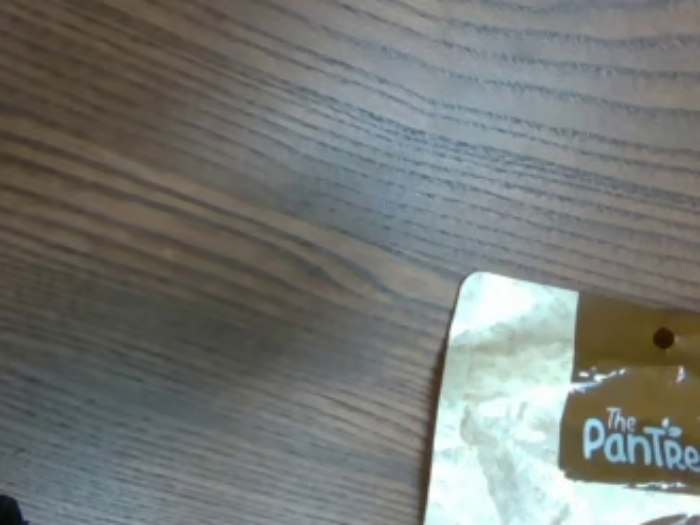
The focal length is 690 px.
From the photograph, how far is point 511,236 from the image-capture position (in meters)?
0.240

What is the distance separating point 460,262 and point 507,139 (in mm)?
45

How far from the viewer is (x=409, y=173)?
9.12 inches

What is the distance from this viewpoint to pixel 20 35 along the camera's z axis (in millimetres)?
209

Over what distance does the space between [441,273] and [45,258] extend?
0.129 metres

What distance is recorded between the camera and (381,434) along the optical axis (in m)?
0.248

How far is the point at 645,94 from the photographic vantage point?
0.779 ft

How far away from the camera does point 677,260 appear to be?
0.822ft

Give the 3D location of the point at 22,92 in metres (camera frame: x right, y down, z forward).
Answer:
(-0.097, -0.051, 0.211)

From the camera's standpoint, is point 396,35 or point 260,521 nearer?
point 396,35

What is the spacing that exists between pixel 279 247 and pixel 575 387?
119 millimetres

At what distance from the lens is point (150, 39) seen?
0.214 m

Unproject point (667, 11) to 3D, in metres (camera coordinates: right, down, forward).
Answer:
(0.108, -0.085, 0.233)

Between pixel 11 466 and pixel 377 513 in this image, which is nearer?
pixel 11 466

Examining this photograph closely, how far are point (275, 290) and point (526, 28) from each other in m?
0.120

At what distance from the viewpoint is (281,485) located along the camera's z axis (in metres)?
0.246

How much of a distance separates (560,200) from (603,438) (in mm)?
89

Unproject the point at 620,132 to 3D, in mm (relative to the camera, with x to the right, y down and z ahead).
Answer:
(94, -45, 239)

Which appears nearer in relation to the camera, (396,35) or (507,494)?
(396,35)

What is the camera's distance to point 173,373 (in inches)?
9.20
